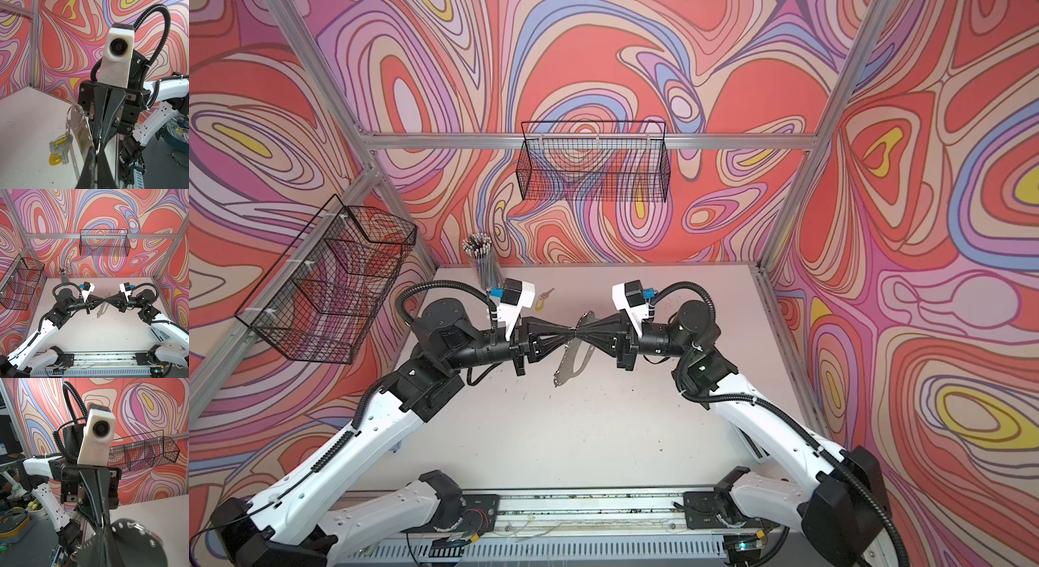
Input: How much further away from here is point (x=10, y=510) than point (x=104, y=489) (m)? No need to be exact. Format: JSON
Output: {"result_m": 0.64}
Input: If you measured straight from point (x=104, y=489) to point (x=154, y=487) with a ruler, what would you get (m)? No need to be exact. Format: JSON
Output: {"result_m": 0.74}
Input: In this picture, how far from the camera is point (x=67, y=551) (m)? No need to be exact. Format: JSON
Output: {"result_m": 0.47}
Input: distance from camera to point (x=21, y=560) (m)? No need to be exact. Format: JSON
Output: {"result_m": 0.53}
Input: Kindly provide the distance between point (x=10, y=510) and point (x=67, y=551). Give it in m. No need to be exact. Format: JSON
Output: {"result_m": 0.56}
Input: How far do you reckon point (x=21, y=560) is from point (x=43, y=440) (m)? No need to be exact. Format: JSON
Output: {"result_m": 0.60}
